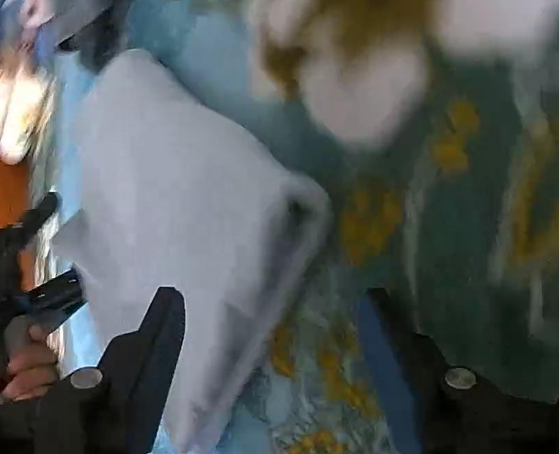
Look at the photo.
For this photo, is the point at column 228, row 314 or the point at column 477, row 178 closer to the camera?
the point at column 477, row 178

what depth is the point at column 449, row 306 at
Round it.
0.11 meters

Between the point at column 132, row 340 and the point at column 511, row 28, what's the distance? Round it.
0.12 meters

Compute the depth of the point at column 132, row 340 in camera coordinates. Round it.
0.09 meters

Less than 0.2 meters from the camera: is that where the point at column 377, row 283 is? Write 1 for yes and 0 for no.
1

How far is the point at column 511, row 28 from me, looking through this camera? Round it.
0.09 meters

